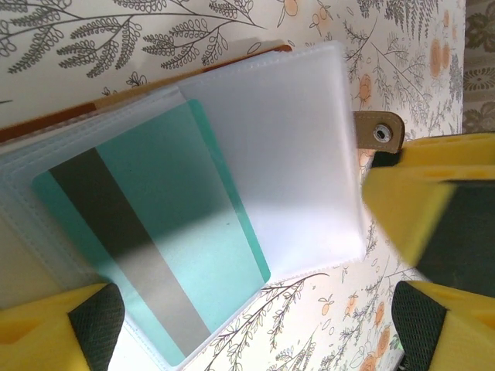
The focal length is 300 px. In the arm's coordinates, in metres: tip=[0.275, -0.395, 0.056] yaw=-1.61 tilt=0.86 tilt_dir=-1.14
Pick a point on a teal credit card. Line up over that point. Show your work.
Teal credit card: pixel (163, 233)
Spot straight below the gripper: (200, 272)
Error right in the picture: about -0.015 m
Error up in the picture: about 0.018 m
Picture right, in the arm's axes = (cos(yaw), sin(yaw)) = (cos(-1.61), sin(-1.61)) = (-0.039, -0.999)
Picture up, in the arm's axes = (-sin(yaw), cos(yaw)) = (0.999, -0.039)
Move = error right * picture right + error up * picture up = -0.015 * (-0.039, -0.999) + 0.018 * (0.999, -0.039) = (0.019, 0.014) m
Goal = tip + move = (0.275, -0.395) + (0.019, 0.014) = (0.294, -0.381) m
Length of the move = sqrt(0.019^2 + 0.014^2) = 0.024 m
Lined up already (within 0.02 m)? 0.024 >= 0.02, so no
